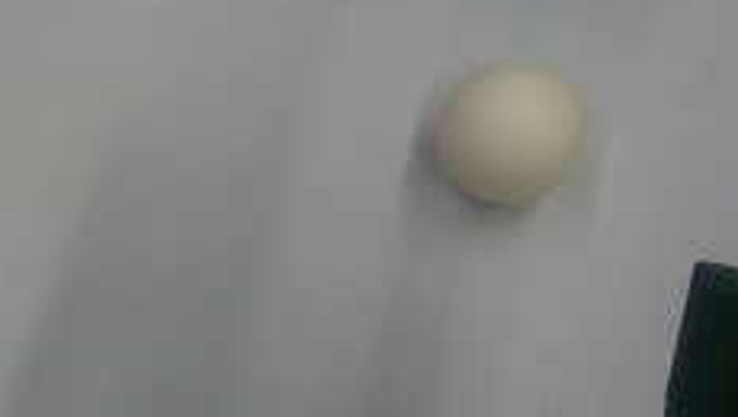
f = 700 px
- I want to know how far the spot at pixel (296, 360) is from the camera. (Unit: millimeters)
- It's 217 mm away.
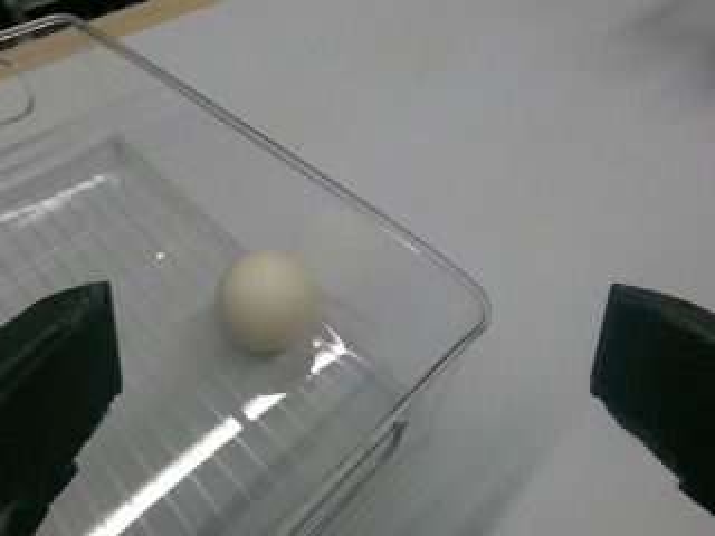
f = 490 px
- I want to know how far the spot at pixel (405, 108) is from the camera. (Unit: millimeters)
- It's 343 mm away.
